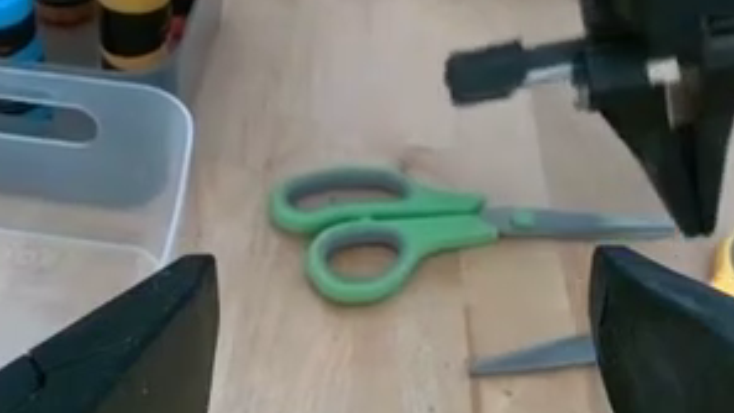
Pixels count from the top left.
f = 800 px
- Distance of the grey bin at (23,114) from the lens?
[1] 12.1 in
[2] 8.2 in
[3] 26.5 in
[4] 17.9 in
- [1] 12.1 in
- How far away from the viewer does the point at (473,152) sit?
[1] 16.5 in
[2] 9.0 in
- [1] 16.5 in
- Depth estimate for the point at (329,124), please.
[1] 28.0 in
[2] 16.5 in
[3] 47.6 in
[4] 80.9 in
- [2] 16.5 in
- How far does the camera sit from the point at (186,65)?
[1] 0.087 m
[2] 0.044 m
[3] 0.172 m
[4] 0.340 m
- [4] 0.340 m
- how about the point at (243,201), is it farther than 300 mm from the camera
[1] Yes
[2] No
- [1] Yes
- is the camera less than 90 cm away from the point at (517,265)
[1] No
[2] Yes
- [2] Yes
